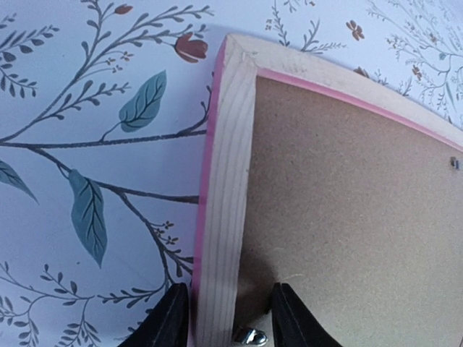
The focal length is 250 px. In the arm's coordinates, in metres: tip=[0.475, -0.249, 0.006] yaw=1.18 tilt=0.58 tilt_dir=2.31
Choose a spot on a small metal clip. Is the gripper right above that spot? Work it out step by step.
Small metal clip: pixel (248, 336)
Spot straight below the gripper: (230, 294)
Offset right in the picture ≈ 0.009 m
Offset up in the picture ≈ -0.025 m
Picture right, in the arm's axes = (cos(yaw), sin(yaw)) = (cos(1.18), sin(1.18)) = (0.381, 0.925)
Picture up, in the arm's axes = (-sin(yaw), cos(yaw)) = (-0.925, 0.381)
Move = offset right * picture right + offset up * picture up = 0.009 * (0.381, 0.925) + (-0.025) * (-0.925, 0.381) = (0.027, -0.001) m
New position = tip + move = (0.475, -0.249) + (0.027, -0.001) = (0.502, -0.250) m
Distance to move = sqrt(0.027^2 + (-0.001)^2) = 0.027 m
Lined up (within 0.02 m)? 0.027 >= 0.02, so no
